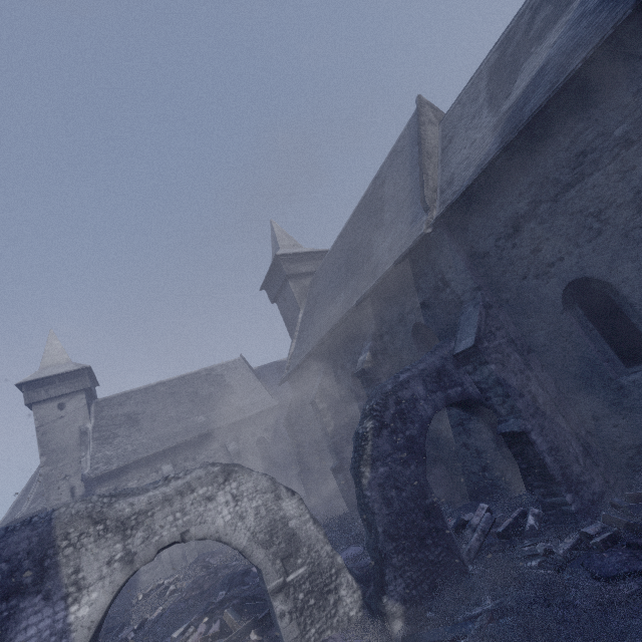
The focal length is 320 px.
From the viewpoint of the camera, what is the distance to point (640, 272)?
5812 millimetres

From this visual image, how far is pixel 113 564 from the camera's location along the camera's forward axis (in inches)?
215

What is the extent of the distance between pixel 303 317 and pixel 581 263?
1559cm

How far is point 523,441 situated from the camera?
6.53 m

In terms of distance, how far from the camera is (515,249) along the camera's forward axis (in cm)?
749

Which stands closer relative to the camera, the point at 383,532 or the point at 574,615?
the point at 574,615

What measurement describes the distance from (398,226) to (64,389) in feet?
86.5

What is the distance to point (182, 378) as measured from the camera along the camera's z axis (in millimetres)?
28547

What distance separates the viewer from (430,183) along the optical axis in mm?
9672

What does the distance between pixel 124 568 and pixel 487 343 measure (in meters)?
8.20

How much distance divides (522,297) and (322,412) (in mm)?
9310

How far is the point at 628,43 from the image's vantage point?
5.34 m

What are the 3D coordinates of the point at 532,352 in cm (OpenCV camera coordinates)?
(503, 75, 765)

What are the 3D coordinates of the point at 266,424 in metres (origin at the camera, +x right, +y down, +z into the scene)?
(-4.37, 8.30, 25.66)

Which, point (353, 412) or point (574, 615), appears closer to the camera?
point (574, 615)

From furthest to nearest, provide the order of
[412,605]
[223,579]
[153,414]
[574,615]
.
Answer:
[153,414], [223,579], [412,605], [574,615]

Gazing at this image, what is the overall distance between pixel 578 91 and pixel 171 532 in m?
11.1

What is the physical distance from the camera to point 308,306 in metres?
20.4

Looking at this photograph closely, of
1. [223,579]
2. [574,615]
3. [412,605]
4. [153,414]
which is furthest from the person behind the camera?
[153,414]

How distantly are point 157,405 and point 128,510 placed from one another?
22.1m

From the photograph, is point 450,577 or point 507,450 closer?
point 450,577

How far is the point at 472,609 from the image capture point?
520cm

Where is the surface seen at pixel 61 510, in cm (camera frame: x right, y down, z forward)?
(-466, 340, 577)
